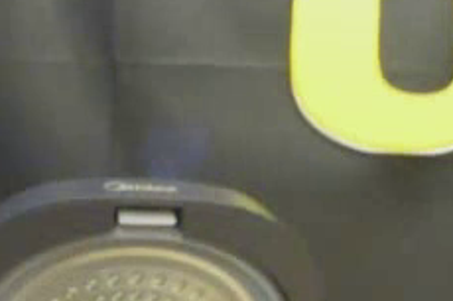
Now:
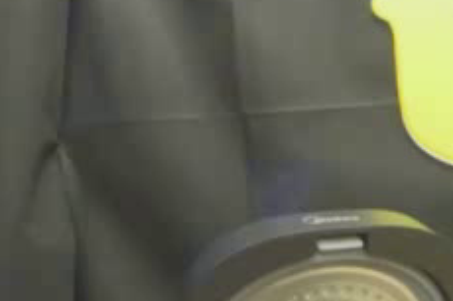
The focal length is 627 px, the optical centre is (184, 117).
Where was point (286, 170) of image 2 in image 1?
[156, 129]
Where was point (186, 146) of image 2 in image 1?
[46, 94]
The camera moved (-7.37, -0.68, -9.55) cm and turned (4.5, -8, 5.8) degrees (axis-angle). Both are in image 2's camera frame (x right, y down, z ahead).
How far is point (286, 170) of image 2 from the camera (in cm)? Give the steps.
Same point in image 1: (156, 129)
Lens distortion: too large to triangulate
Estimated depth ≈ 93.9 cm
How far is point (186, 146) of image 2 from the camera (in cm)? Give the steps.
Same point in image 1: (46, 94)
Lens distortion: too large to triangulate
Estimated depth ≈ 99.6 cm
